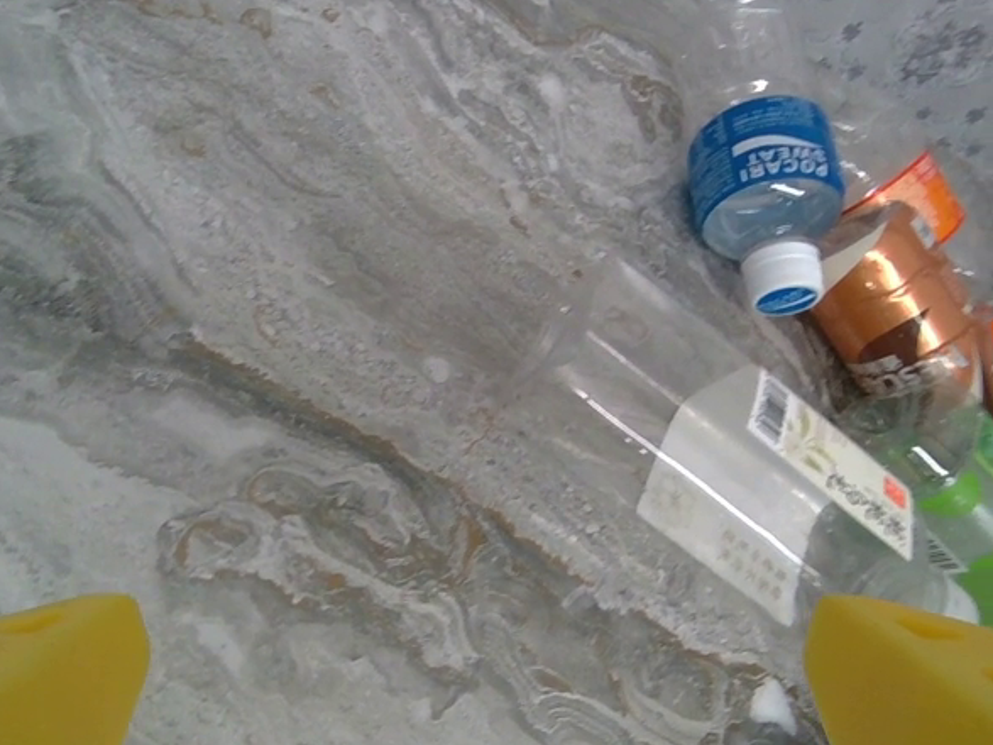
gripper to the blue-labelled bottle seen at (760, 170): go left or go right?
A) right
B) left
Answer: A
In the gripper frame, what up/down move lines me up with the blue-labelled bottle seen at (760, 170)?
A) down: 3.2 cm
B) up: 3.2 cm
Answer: B
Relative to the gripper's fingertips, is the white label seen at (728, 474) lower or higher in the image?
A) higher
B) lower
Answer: A
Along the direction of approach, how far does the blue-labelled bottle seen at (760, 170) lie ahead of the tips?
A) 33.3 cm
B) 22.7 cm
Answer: B
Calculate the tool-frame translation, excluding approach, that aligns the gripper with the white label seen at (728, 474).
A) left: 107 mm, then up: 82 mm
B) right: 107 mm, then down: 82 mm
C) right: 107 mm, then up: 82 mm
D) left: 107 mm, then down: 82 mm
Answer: B
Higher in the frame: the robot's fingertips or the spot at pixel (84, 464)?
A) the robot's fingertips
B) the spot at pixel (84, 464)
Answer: B
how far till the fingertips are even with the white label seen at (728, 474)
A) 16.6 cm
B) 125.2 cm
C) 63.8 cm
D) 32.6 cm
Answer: A
